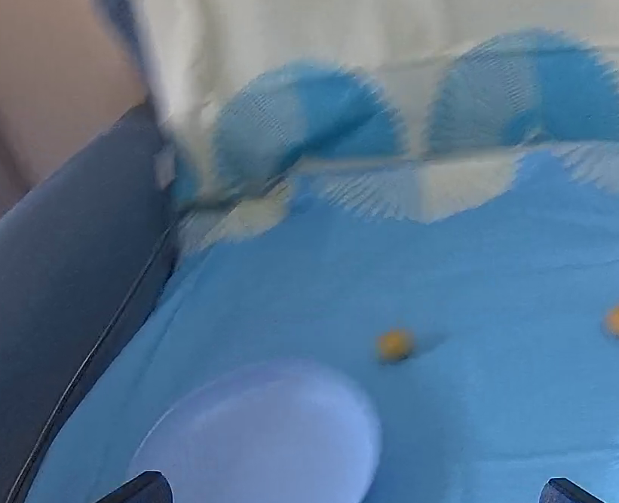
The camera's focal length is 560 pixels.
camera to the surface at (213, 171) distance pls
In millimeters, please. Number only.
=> 738
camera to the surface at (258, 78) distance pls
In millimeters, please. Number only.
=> 690
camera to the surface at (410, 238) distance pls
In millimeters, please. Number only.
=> 584
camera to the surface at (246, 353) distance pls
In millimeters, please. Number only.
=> 506
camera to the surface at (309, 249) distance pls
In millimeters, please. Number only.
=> 621
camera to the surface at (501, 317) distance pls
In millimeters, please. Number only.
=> 450
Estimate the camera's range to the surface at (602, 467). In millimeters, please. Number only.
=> 300
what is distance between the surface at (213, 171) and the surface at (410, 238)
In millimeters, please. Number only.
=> 293
